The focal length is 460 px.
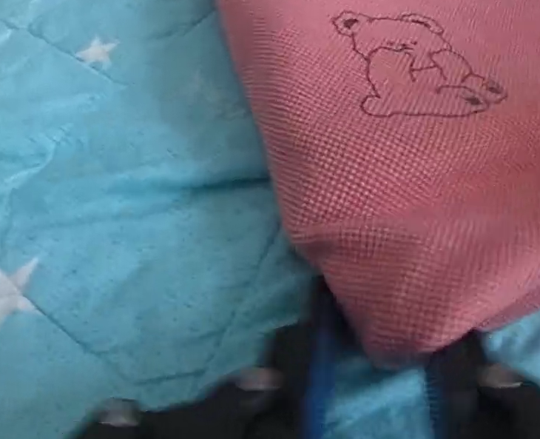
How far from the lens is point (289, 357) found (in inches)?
3.61

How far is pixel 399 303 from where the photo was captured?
9.7 centimetres

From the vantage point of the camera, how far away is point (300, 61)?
5.17 inches

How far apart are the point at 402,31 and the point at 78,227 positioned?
0.404ft

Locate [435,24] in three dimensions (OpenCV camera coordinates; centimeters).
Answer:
(5.6, -6.8, 14.2)

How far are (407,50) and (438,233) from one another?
2.58 inches

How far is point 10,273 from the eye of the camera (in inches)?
5.08

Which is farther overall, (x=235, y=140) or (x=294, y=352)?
(x=235, y=140)

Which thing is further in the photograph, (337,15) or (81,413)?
(337,15)

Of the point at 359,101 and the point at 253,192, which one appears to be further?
the point at 253,192

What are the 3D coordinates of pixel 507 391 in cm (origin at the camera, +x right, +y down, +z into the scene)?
(4.5, 3.6, 7.8)

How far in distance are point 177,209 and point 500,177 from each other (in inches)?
3.75

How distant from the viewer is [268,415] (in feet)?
0.254

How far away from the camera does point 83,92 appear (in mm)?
170

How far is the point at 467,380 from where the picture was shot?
3.33 inches

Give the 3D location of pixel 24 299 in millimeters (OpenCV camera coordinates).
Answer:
(-76, 25, 124)

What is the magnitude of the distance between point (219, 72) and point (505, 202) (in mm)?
118

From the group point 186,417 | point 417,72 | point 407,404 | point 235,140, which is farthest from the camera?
point 235,140

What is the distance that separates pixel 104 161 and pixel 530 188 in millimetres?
136

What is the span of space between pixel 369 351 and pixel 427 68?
0.282 ft

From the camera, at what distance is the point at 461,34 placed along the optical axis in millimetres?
140

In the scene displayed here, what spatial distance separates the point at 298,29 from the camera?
13.8 cm

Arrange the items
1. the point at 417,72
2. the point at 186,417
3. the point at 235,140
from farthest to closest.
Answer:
the point at 235,140, the point at 417,72, the point at 186,417
